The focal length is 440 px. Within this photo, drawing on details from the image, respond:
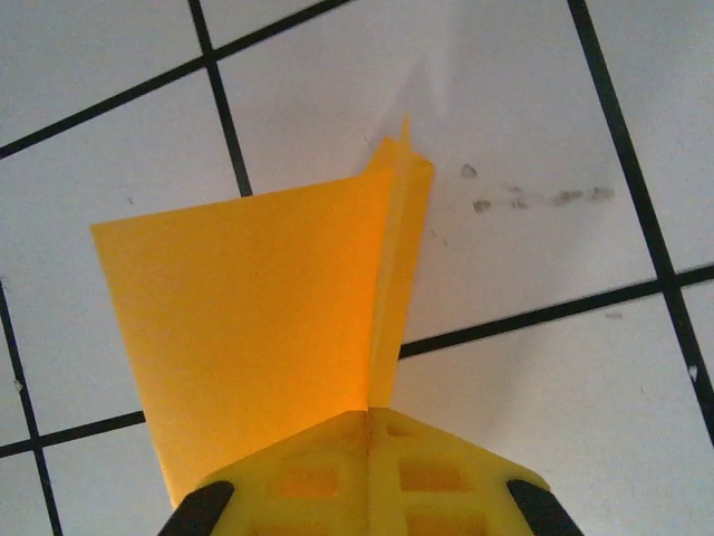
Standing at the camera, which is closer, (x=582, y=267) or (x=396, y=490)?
(x=396, y=490)

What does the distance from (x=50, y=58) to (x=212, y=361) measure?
4.61 inches

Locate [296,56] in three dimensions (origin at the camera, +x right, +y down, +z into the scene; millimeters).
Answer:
(-18, -63, 127)

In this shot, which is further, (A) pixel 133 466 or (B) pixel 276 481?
(A) pixel 133 466

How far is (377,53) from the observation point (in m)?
0.122

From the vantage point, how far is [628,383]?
108 millimetres

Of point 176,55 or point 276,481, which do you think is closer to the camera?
point 276,481

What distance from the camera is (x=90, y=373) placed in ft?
0.475

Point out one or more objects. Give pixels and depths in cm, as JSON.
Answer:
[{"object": "folded paper", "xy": [258, 312], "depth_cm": 12.3}]

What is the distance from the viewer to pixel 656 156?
0.107 m

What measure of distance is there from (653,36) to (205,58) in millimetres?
122

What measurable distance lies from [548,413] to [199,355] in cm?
9.7

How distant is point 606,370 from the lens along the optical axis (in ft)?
0.359

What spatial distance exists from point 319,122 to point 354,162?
0.052ft

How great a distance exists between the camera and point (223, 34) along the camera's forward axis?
0.132 meters

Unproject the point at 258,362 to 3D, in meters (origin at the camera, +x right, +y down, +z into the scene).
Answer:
(-0.028, 0.025, 0.124)

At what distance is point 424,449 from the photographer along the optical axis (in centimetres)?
7.2

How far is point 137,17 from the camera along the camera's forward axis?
13.9 cm
